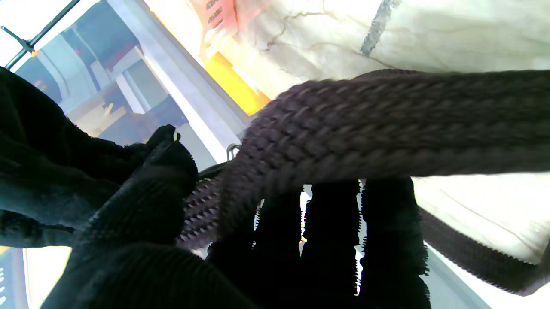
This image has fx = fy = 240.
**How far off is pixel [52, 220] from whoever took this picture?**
96mm

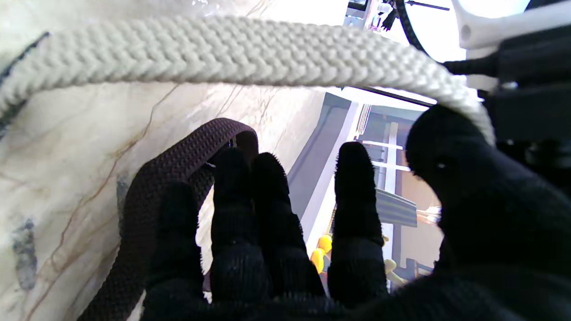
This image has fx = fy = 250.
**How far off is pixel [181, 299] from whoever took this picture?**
74mm

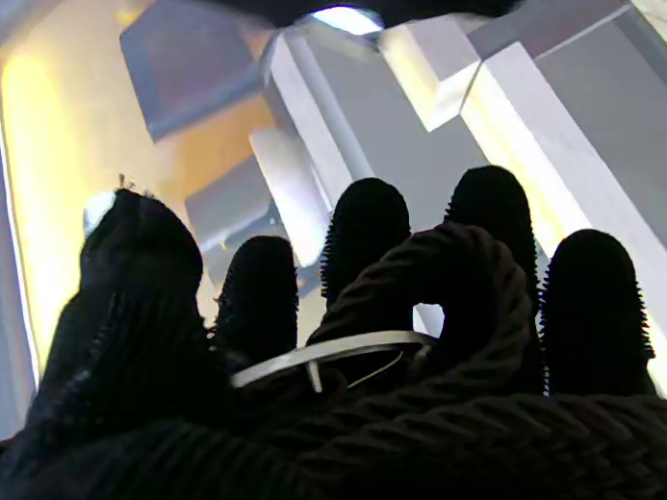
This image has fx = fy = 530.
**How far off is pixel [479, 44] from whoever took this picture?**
440mm

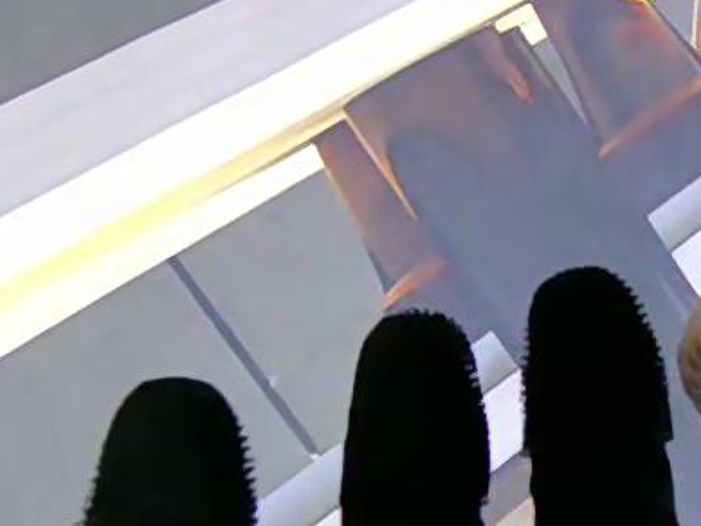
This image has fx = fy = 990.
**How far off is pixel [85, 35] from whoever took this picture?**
376mm

